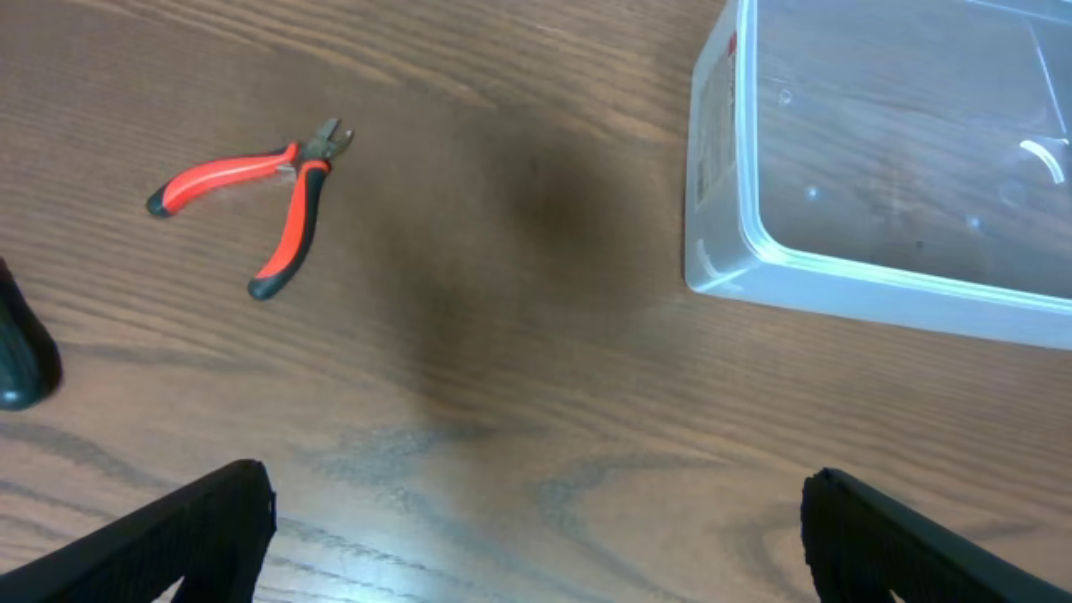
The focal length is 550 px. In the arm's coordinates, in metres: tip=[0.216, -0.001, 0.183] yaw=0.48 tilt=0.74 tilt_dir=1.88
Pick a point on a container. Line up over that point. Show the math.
Container: pixel (880, 191)
Going straight down, the gripper lands at: (478, 467)
Gap right in the picture ~ 0.258 m
Gap up in the picture ~ 0.178 m
Picture right, in the arm's axes = (cos(yaw), sin(yaw)) = (cos(0.48), sin(0.48)) = (0.887, 0.462)
Picture up, in the arm's axes = (-sin(yaw), cos(yaw)) = (-0.462, 0.887)
Move = gap right * picture right + gap up * picture up = 0.258 * (0.887, 0.462) + 0.178 * (-0.462, 0.887) = (0.147, 0.277) m
Goal = tip + move = (0.216, -0.001) + (0.147, 0.277) = (0.363, 0.276) m
Length of the move = sqrt(0.147**2 + 0.277**2) = 0.314 m
Already lined up (within 0.02 m)? 0.314 >= 0.02, so no
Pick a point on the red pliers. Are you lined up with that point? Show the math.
Red pliers: pixel (307, 158)
Going straight down, the gripper lands at: (478, 467)
Gap right in the picture ~ -0.103 m
Gap up in the picture ~ 0.165 m
Picture right, in the arm's axes = (cos(yaw), sin(yaw)) = (cos(0.48), sin(0.48)) = (0.887, 0.462)
Picture up, in the arm's axes = (-sin(yaw), cos(yaw)) = (-0.462, 0.887)
Move = gap right * picture right + gap up * picture up = -0.103 * (0.887, 0.462) + 0.165 * (-0.462, 0.887) = (-0.168, 0.099) m
Goal = tip + move = (0.216, -0.001) + (-0.168, 0.099) = (0.048, 0.098) m
Length of the move = sqrt((-0.168)**2 + 0.099**2) = 0.195 m
Lined up (within 0.02 m)? 0.195 >= 0.02, so no
